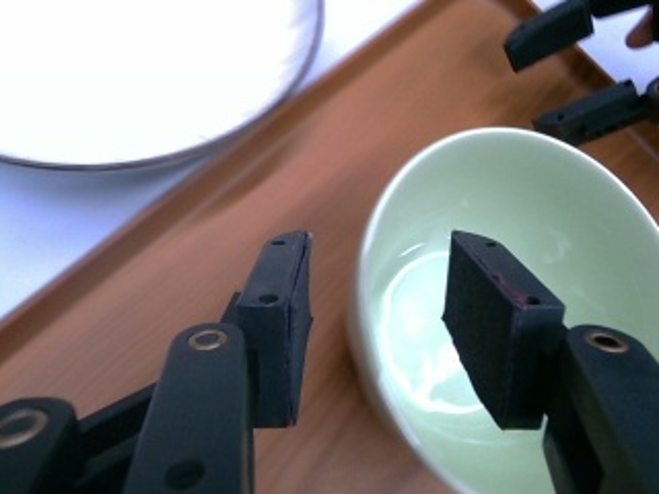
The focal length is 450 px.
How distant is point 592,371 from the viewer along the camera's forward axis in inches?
2.47

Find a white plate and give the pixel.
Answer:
(87, 85)

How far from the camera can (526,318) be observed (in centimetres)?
7.4

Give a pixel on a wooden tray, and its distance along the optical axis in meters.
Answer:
(211, 248), 0.209 meters

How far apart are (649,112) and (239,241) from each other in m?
0.24

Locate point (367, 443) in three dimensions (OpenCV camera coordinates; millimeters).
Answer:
(18, 92, 207)

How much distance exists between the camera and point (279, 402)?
0.268ft

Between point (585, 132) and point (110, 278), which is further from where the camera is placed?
point (585, 132)

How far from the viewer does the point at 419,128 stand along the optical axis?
0.27m

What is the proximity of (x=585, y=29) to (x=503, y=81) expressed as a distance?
0.176 feet

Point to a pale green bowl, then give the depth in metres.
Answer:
(540,235), 0.221 metres

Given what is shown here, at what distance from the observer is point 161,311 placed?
0.18 metres

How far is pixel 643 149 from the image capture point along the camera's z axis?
318 mm

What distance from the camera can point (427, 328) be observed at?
22.4 centimetres

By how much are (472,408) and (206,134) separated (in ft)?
0.60

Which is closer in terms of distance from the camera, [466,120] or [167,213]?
[167,213]

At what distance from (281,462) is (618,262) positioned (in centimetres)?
17.5

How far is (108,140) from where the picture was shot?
0.20 meters

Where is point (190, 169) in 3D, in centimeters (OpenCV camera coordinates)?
(-6.8, -3.8, 22.1)
